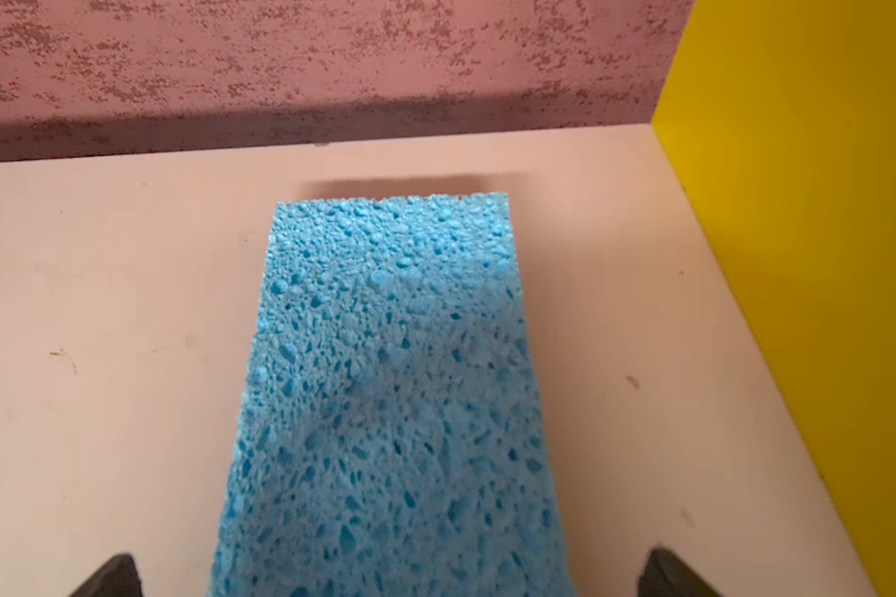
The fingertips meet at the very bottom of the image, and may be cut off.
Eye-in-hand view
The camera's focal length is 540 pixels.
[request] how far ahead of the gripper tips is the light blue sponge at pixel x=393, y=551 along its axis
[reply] The forward distance from the fingertips along the gripper's pointing direction to the light blue sponge at pixel x=393, y=551 is 17 millimetres.
